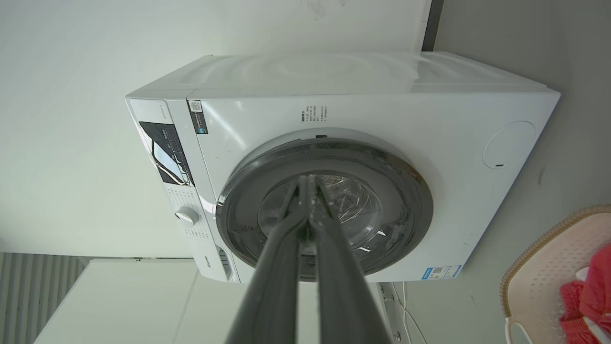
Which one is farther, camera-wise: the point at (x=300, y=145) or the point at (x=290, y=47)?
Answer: Out of the point at (x=300, y=145) and the point at (x=290, y=47), the one further from the camera is the point at (x=290, y=47).
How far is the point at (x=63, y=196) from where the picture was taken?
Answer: The z-distance from the camera to the point at (x=63, y=196) is 51.4 inches.
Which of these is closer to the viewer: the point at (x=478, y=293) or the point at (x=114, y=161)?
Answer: In the depth comparison of the point at (x=478, y=293) and the point at (x=114, y=161), the closer one is the point at (x=478, y=293).
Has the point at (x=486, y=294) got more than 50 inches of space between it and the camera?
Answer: nope
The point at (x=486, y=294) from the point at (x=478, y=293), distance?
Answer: The 3D distance between the point at (x=486, y=294) and the point at (x=478, y=293) comes to 1.3 inches.
